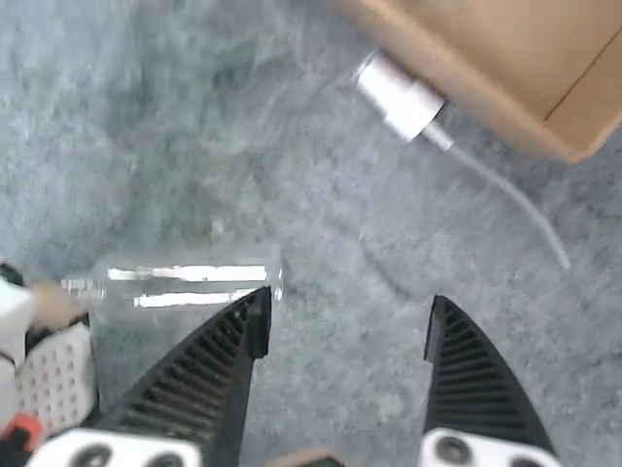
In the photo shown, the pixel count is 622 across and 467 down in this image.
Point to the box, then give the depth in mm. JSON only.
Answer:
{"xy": [505, 57], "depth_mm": 219}

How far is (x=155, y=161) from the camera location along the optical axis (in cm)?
23.6

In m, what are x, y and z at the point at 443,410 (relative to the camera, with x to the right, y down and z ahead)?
(0.025, 0.036, 0.090)

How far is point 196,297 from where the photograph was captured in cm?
25.3

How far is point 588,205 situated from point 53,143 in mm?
287

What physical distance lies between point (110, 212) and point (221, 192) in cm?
6.3

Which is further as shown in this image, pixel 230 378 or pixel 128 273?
pixel 128 273

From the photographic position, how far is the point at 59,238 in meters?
0.24

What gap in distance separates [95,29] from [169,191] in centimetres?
8.8

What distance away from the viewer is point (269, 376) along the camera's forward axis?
26.6 cm

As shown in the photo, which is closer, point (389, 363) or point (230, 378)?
point (230, 378)

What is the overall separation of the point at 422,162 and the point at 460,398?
16.1cm

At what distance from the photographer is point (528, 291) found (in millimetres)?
249

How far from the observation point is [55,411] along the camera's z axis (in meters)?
0.25

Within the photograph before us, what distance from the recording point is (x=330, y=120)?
0.751 ft

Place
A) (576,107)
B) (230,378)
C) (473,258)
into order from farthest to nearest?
(473,258)
(576,107)
(230,378)

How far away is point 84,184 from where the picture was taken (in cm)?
23.9

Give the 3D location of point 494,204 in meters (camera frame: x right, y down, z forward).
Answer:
(0.094, -0.016, 0.237)
